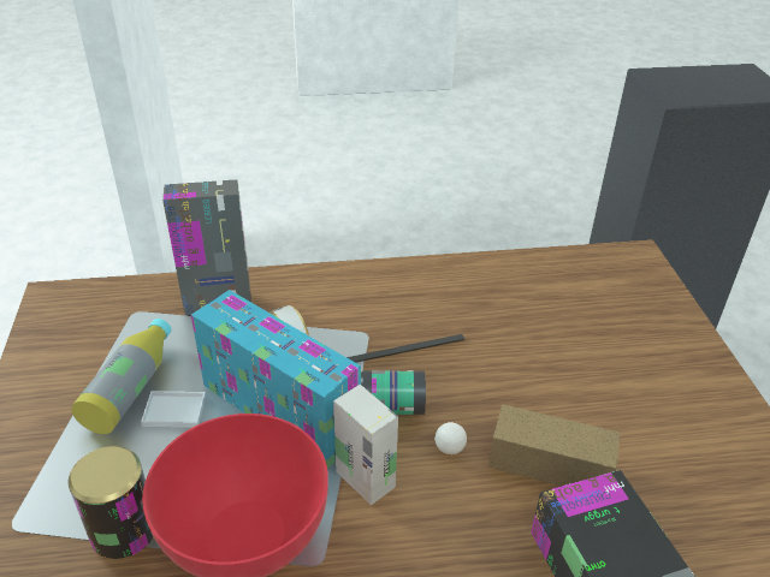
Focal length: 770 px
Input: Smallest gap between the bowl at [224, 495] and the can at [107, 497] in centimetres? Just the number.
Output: 0.5
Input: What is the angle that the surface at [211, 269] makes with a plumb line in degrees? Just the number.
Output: 0
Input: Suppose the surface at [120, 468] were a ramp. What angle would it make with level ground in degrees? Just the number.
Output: 0
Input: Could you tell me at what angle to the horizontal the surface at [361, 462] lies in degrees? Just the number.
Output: 90
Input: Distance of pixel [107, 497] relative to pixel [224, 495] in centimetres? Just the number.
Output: 15.4
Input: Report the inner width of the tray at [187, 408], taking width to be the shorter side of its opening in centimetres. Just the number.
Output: 5.0
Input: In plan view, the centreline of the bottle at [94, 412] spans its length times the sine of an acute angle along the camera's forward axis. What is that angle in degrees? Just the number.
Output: 75
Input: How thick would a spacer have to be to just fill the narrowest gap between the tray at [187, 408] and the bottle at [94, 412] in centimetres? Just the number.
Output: 1.1
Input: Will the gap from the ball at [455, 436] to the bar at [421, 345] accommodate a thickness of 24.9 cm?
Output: no
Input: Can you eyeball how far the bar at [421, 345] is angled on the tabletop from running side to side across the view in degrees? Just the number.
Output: 17
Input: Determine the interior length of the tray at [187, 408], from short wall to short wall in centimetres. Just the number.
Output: 6.9
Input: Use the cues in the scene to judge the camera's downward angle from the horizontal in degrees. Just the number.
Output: 39
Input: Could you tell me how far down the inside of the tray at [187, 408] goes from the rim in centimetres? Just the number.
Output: 0.8
